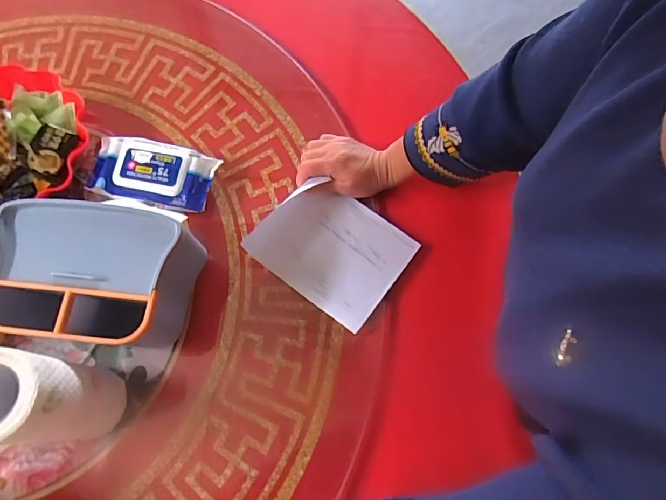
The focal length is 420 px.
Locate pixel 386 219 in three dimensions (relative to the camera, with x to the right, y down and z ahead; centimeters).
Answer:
(7.3, -4.2, 57.8)

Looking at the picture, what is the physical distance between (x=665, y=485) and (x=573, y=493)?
3.3 centimetres

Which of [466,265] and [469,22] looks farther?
[469,22]

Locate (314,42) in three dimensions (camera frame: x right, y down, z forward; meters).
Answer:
(-0.029, -0.337, 0.680)

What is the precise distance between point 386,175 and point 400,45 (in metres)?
0.293

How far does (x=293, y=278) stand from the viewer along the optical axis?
0.541 m

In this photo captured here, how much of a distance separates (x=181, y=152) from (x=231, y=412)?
1.133 feet

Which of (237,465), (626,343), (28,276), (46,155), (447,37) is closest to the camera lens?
(626,343)

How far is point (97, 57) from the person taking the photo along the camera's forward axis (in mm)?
677

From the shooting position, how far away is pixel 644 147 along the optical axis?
226 mm

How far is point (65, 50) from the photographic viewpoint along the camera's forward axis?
688 mm

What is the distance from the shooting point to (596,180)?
10.08 inches

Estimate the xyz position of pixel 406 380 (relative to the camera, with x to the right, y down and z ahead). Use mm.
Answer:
(89, 158, 511)

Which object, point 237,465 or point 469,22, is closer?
point 237,465

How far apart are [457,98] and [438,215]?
16.4cm

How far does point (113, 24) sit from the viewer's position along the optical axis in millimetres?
694

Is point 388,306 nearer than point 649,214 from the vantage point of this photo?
No

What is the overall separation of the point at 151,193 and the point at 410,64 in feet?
1.496

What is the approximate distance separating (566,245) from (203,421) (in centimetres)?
44.3

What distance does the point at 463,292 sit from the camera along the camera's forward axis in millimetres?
540

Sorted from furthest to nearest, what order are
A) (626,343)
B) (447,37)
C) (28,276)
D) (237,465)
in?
(447,37) > (237,465) > (28,276) > (626,343)

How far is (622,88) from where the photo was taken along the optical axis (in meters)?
0.253

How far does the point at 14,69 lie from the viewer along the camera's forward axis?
60.5 centimetres
